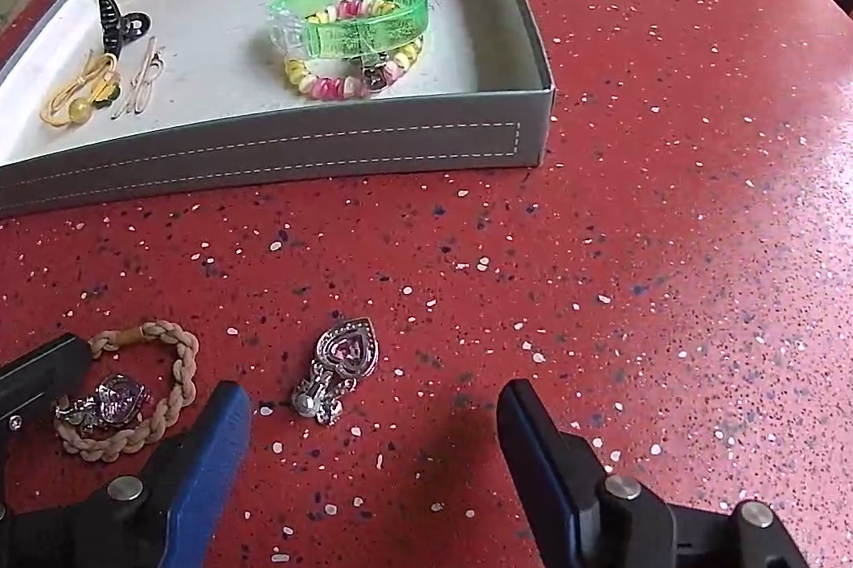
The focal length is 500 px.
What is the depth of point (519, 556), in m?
0.111
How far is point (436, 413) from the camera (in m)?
0.135
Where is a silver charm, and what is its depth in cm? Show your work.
Location: (346, 357)
Edges: (314, 418), (364, 318)
Size in the image = sqrt((364 - 314)**2 + (418 - 318)**2) = 112 px
True size ~ 3.3 cm
Distance = focal length * true size / size in the image = 500 * 3.3 / 112 = 14.7 cm
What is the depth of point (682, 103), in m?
0.182
